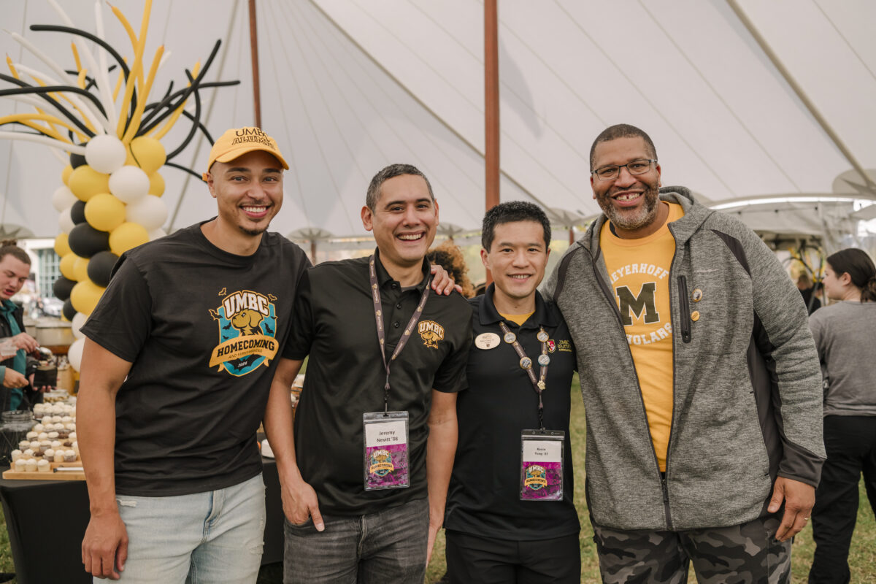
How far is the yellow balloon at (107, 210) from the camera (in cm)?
403.9
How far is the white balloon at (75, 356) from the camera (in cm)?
416.8
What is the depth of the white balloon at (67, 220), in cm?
454.3
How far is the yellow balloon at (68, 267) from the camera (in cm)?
443.0
